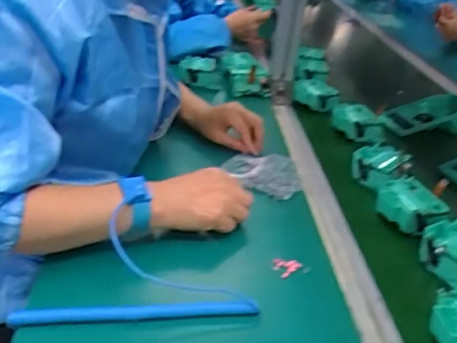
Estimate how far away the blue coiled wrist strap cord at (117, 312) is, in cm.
47.2
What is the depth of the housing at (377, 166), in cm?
77.8
